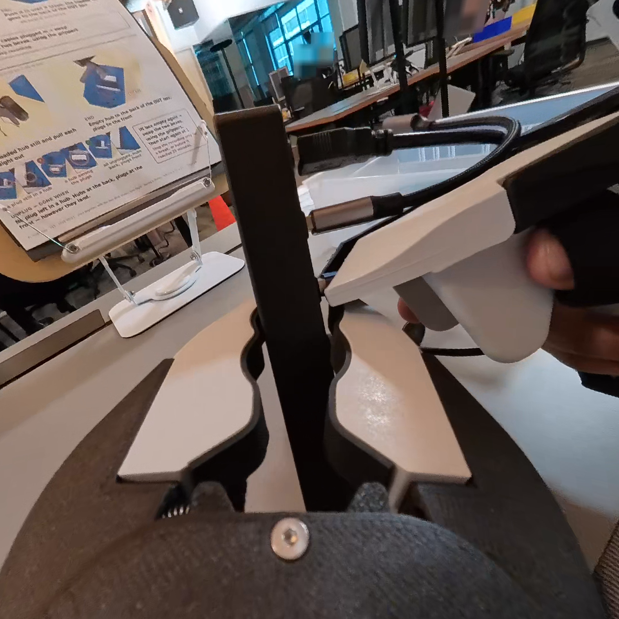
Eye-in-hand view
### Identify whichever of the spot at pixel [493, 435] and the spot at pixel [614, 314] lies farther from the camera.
Probably the spot at pixel [614, 314].

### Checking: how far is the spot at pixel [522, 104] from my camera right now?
The spot at pixel [522, 104] sits about 0.396 meters away.

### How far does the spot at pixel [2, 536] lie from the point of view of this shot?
Close to 0.232 meters.

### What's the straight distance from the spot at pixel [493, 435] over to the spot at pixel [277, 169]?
Around 0.092 meters, point to point.

